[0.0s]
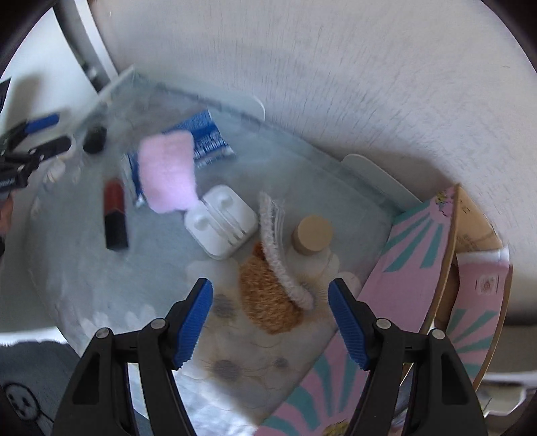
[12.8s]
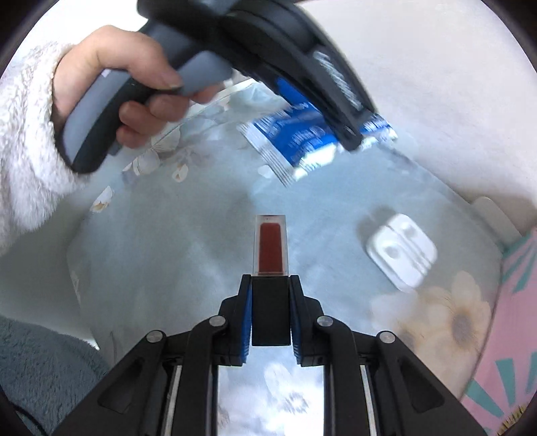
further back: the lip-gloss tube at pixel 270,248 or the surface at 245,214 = surface at 245,214
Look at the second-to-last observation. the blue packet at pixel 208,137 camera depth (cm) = 19.3
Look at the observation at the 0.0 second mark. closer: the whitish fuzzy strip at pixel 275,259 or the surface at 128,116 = whitish fuzzy strip at pixel 275,259
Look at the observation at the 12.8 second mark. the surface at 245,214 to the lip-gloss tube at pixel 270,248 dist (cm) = 6.9
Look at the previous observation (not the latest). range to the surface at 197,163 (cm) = 19.9
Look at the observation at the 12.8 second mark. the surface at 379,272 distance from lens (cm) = 14.4
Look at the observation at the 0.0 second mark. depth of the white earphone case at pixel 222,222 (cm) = 19.1
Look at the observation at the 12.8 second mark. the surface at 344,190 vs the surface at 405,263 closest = surface at 405,263
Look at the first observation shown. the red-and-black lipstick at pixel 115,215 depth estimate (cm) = 17.1
